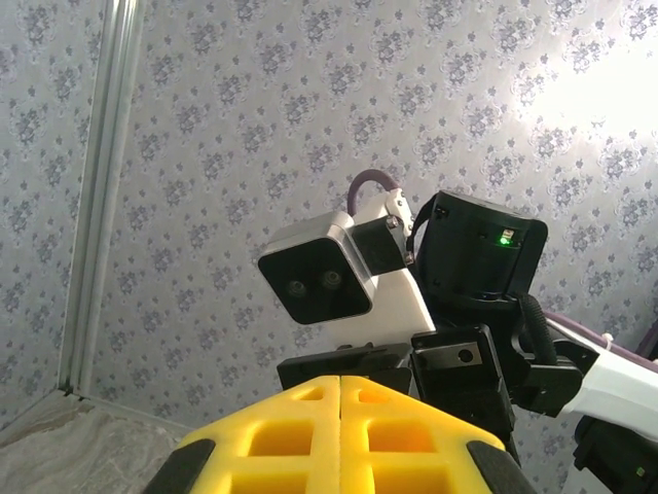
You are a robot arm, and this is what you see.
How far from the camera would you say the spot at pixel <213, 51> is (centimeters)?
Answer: About 64.9 cm.
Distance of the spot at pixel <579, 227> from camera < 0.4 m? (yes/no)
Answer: No
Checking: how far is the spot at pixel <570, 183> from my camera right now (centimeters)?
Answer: Roughly 65.4 cm from the viewpoint.
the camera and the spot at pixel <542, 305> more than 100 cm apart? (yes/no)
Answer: No
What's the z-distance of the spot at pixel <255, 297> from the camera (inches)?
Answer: 29.5 in, roughly.
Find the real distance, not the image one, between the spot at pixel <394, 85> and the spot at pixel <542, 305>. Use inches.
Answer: Close to 17.9 in.
